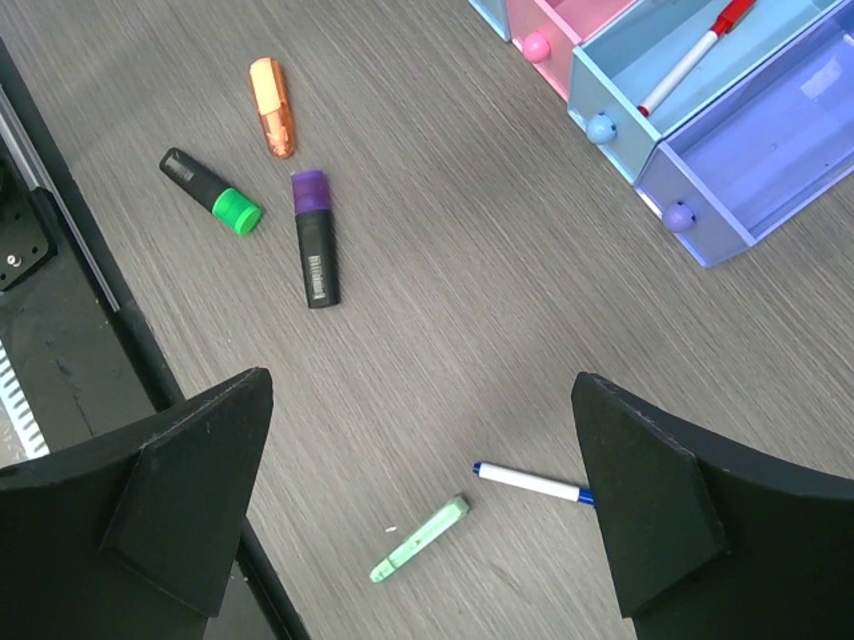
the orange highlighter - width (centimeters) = 2.6
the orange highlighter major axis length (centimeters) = 8.5
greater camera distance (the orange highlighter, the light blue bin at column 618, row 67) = orange highlighter
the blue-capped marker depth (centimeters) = 35.5
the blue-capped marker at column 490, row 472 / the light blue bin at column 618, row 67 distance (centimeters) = 29.2
